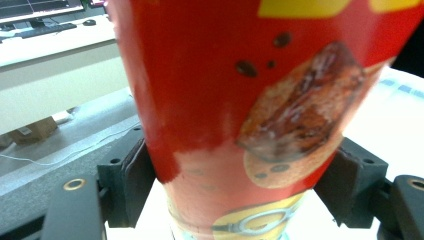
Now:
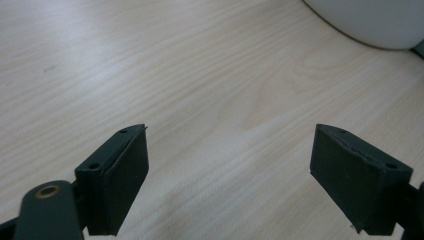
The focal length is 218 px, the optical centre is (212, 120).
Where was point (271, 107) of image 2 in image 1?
out of view
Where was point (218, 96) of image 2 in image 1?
out of view
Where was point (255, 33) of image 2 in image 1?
out of view
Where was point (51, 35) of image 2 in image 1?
out of view
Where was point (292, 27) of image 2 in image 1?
out of view
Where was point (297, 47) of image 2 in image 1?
out of view
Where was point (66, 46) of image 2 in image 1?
out of view
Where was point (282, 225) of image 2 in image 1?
out of view
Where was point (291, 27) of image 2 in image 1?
out of view
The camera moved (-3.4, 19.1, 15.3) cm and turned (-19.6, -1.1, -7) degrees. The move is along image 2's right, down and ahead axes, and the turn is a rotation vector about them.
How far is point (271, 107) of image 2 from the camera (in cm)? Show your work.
Match in image 1: out of view, so can't triangulate
Depth ≈ 16.9 cm
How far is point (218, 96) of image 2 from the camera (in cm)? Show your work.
Match in image 1: out of view, so can't triangulate
Depth ≈ 17.6 cm
